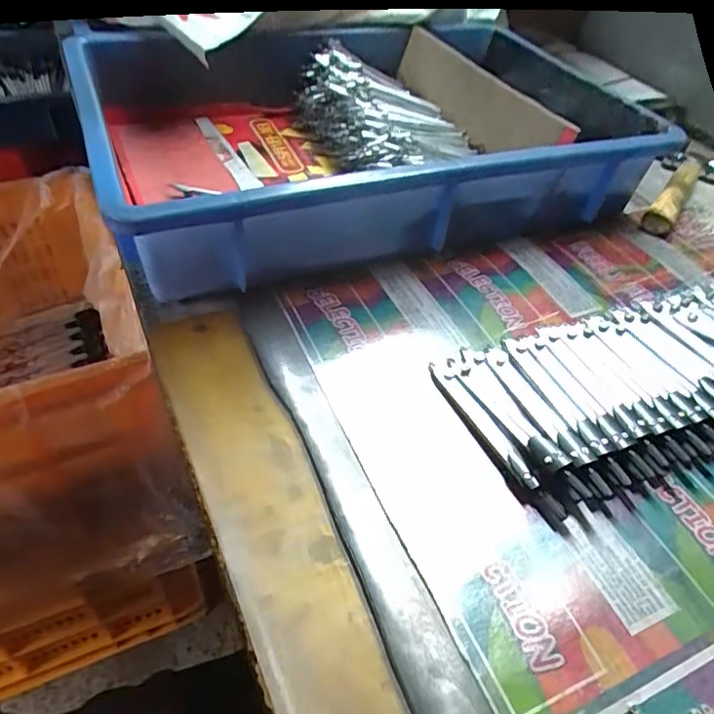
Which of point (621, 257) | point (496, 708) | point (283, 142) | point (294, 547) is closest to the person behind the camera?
point (496, 708)

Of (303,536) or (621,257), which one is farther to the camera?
(621,257)

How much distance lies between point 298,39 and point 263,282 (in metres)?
0.270

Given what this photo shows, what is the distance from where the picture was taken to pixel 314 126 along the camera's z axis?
52.5 centimetres

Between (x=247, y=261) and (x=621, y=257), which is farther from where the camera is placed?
(x=621, y=257)

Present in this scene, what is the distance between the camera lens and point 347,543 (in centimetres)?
25.5

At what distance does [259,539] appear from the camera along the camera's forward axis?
256mm

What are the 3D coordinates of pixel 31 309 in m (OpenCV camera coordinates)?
(-0.445, -0.065, 0.759)

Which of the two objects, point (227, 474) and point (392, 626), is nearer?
point (392, 626)

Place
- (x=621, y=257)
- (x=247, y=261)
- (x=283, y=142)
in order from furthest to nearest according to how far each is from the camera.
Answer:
(x=283, y=142) > (x=621, y=257) > (x=247, y=261)

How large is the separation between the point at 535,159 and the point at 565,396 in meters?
0.170

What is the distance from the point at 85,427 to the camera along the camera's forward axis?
0.516 m

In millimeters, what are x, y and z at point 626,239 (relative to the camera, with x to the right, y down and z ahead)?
(223, -97, 459)

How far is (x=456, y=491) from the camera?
28.2cm

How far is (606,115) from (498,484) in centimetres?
34.2

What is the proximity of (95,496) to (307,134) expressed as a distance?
422 millimetres

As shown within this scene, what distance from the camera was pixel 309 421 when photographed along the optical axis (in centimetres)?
29.9

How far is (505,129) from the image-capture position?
1.555 feet

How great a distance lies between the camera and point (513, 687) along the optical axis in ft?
0.727

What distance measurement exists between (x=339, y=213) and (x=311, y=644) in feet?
0.791

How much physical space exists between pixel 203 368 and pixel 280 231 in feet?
0.309

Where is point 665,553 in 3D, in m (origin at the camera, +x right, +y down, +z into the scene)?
(0.150, 0.095, 0.269)

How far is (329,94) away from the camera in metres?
0.493
